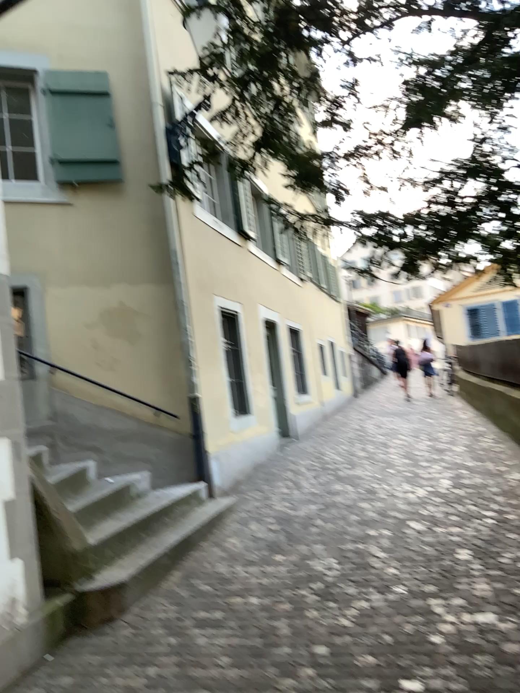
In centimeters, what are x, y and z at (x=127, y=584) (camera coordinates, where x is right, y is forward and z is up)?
(-90, 390, -162)

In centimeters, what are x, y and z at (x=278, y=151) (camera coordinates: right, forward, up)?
(12, 388, 129)

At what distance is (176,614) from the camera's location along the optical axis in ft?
11.6

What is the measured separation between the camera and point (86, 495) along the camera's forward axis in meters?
4.61

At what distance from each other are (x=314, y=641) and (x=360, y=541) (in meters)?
1.54

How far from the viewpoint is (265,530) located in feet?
16.4

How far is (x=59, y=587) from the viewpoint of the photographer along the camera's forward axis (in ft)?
11.6

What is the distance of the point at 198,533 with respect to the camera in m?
4.96

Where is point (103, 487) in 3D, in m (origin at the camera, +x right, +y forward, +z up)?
(-1.34, 4.90, -1.21)

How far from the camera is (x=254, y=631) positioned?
3221mm

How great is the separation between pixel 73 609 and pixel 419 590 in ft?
6.84

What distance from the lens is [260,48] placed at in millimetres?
3287

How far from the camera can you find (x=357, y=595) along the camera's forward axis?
3523mm

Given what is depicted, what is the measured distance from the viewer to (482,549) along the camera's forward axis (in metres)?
3.99
